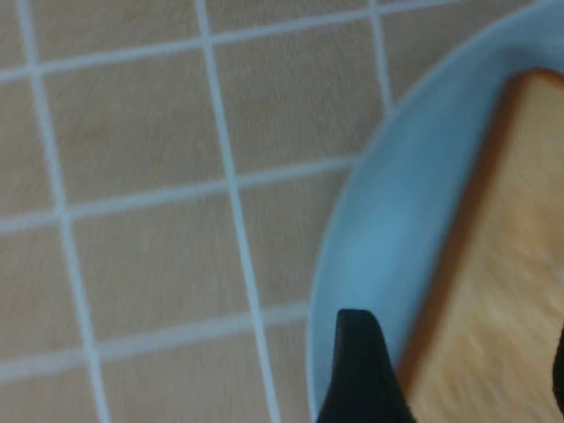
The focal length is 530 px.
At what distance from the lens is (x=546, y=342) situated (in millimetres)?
166

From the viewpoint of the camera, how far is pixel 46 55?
0.153 metres

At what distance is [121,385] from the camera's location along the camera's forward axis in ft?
0.517

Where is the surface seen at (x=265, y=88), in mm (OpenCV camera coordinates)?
(-5, -37, 159)

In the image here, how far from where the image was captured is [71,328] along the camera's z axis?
156 millimetres

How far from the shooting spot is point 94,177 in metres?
0.155

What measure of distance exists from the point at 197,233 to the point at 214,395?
0.049 metres

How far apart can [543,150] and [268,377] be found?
107 millimetres

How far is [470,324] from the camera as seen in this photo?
0.537ft

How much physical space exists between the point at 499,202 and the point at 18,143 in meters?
0.143

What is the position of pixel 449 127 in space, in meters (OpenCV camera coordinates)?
(0.049, -0.025, 0.159)

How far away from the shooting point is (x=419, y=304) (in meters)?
0.162

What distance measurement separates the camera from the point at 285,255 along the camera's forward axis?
161 millimetres

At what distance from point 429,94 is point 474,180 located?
0.097 ft

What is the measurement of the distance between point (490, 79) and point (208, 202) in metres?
0.090

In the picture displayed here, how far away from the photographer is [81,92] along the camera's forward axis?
0.154 meters

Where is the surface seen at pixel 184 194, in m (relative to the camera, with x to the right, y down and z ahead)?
(-0.029, -0.005, 0.157)
